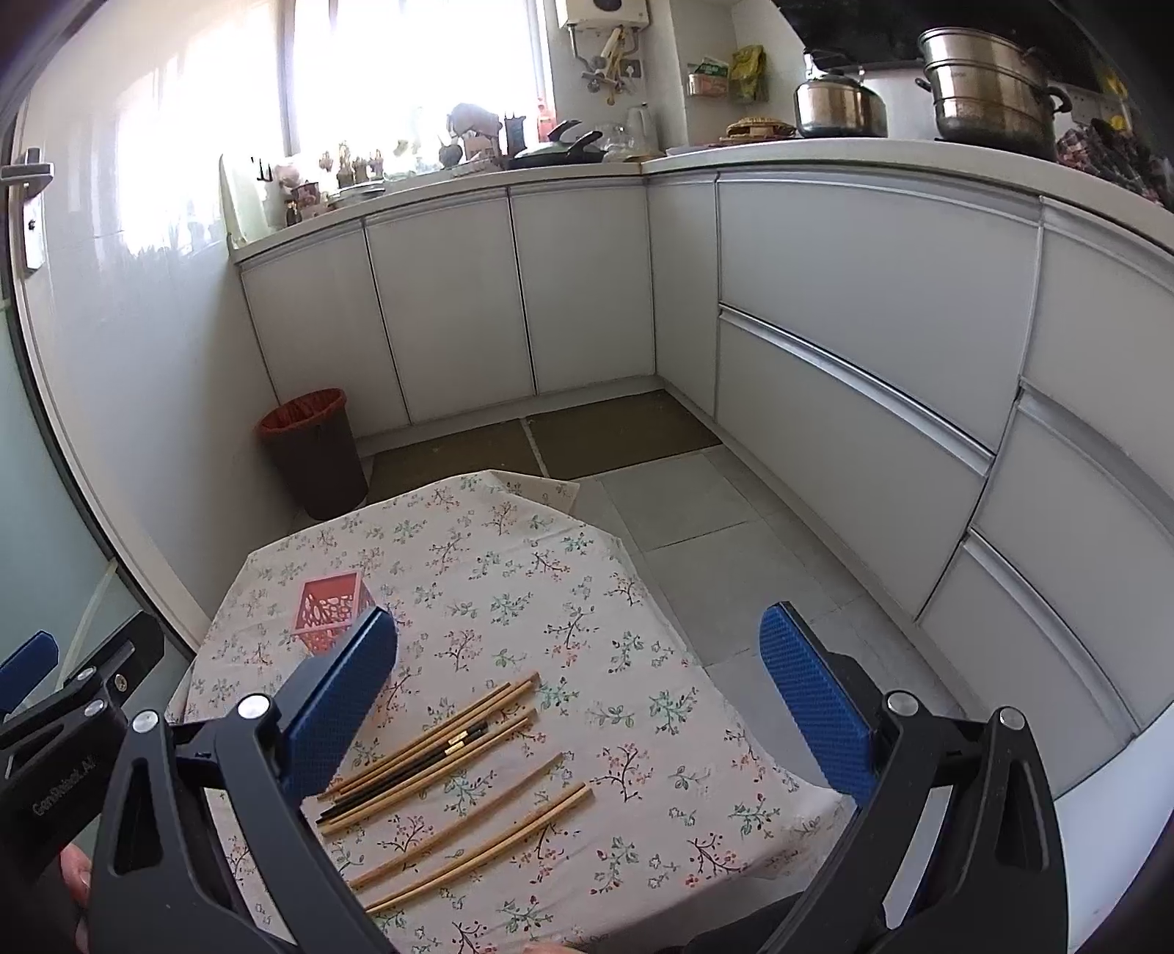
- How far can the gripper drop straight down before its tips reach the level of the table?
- about 292 millimeters
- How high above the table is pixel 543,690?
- about 0 millimeters
